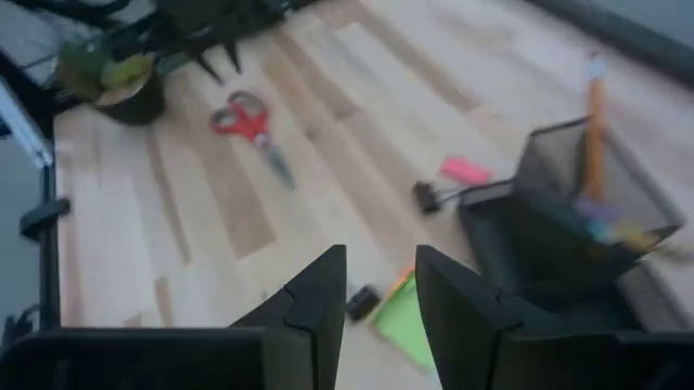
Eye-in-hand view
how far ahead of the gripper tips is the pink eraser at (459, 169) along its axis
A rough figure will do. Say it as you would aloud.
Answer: Twenty-seven centimetres.
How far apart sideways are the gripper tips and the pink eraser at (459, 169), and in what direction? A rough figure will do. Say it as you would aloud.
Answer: Eleven centimetres right.
